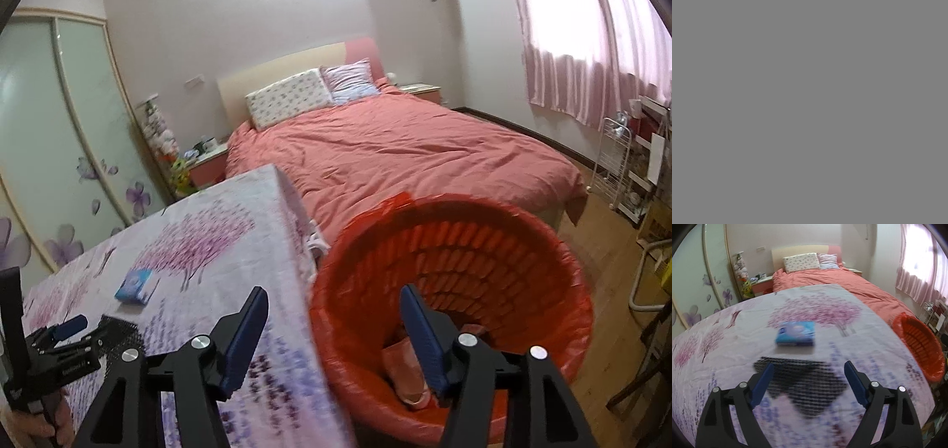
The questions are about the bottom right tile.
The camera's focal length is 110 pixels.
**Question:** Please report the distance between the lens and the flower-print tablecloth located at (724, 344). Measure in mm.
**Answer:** 201

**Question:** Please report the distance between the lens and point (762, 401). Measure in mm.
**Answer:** 122

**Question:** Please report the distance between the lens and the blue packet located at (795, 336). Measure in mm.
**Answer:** 182

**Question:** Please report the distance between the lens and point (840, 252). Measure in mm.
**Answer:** 1753

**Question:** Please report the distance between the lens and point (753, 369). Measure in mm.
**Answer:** 160

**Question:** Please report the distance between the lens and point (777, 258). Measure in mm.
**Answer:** 1557

